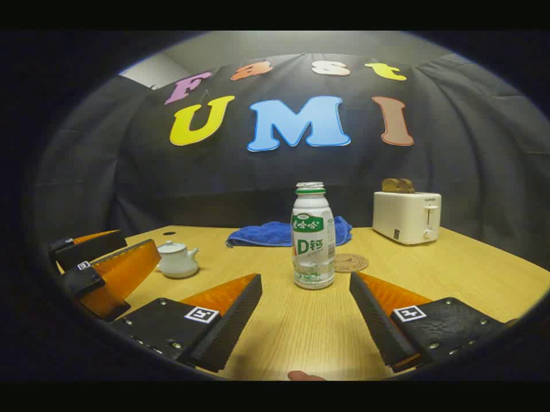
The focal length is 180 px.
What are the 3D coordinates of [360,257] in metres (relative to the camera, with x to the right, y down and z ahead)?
(0.177, 0.119, 0.315)

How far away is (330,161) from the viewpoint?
1.775 feet

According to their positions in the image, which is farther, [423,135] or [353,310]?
[423,135]

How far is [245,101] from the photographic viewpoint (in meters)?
0.544

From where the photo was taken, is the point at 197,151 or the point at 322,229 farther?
the point at 197,151

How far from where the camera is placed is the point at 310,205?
0.741 ft

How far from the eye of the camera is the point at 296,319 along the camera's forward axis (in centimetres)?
16.3

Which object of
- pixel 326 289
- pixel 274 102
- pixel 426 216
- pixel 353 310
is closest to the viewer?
pixel 353 310

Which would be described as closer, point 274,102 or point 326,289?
point 326,289

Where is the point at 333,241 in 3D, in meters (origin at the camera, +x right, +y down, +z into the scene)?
(0.084, 0.058, 0.237)

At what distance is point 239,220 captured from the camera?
0.653 meters

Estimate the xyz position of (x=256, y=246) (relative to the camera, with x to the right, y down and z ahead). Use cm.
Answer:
(-4.9, 11.8, 43.4)

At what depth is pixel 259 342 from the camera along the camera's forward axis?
12.2 centimetres

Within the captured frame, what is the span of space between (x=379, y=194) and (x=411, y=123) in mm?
401

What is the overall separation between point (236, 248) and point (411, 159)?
0.683 metres

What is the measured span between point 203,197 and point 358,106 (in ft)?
2.386

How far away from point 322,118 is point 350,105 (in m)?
0.134

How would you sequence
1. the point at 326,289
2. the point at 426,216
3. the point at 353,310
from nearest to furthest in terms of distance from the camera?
the point at 353,310
the point at 326,289
the point at 426,216

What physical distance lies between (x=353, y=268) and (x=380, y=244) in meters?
0.161

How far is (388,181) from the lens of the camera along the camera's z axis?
46.2cm

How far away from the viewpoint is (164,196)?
0.667 m

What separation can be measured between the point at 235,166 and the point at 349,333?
62.1 centimetres

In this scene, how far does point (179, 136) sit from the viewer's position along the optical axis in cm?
62.4
